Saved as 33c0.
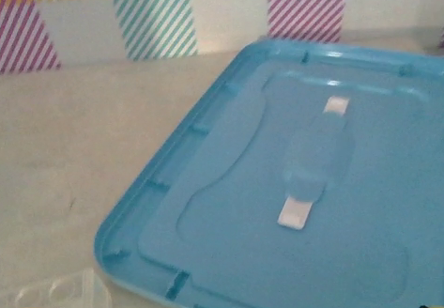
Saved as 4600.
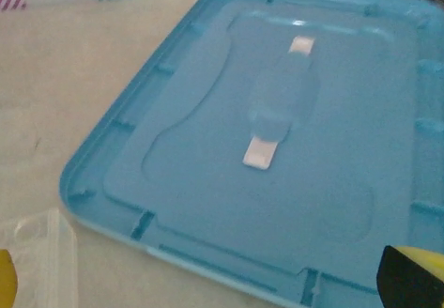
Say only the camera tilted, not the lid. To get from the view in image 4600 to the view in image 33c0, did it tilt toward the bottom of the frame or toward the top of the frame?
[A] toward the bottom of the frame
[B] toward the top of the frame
[B] toward the top of the frame
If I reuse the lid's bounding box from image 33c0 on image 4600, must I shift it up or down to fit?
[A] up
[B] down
[A] up
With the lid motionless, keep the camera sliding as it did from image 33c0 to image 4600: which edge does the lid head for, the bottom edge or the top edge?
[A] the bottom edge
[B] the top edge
[B] the top edge
